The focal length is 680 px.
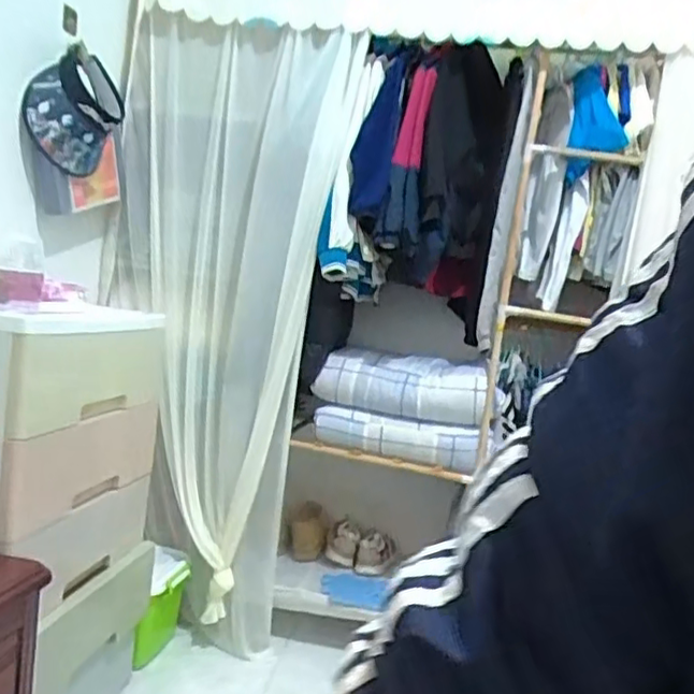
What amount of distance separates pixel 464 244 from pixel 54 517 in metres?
1.121

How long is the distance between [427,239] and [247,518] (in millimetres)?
783

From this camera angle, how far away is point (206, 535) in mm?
1579

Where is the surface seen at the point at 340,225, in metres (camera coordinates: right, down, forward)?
(-0.015, -0.265, 1.473)

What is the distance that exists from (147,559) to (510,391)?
0.916 metres

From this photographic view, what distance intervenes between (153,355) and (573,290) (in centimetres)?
96.7

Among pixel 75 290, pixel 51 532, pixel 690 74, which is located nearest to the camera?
pixel 51 532

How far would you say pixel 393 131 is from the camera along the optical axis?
1.533m

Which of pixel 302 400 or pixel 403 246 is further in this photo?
pixel 302 400

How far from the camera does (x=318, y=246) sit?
1.518 metres

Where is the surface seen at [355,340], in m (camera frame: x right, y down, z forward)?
(0.021, -0.019, 1.806)

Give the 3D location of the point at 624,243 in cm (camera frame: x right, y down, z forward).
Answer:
(60.6, -22.6, 147.9)

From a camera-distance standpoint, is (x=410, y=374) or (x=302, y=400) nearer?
(x=410, y=374)

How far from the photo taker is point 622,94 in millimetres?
1491

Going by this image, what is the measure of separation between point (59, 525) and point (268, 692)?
0.684 meters

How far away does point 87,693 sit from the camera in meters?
1.282

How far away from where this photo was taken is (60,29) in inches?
50.52

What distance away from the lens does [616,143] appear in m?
1.500

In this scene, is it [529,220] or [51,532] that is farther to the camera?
[529,220]

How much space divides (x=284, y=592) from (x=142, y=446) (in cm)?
54.0

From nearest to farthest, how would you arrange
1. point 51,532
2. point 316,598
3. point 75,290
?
point 51,532 < point 75,290 < point 316,598

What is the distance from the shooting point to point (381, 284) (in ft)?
5.552

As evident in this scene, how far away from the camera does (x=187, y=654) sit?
1.526 m
